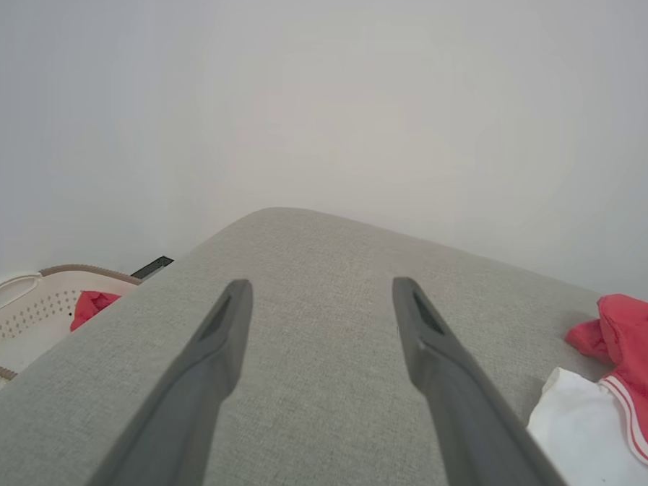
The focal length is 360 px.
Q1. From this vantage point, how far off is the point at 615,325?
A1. The camera is 28.5 centimetres from the point at 615,325.

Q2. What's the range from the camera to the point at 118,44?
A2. It's roughly 61.1 centimetres from the lens.

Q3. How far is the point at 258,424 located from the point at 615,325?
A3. Roughly 29.1 centimetres.

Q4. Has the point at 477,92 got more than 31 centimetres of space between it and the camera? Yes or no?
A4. yes

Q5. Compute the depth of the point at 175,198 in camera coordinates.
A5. The point at 175,198 sits about 84.3 centimetres away.

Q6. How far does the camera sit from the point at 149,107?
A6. Around 72.5 centimetres.

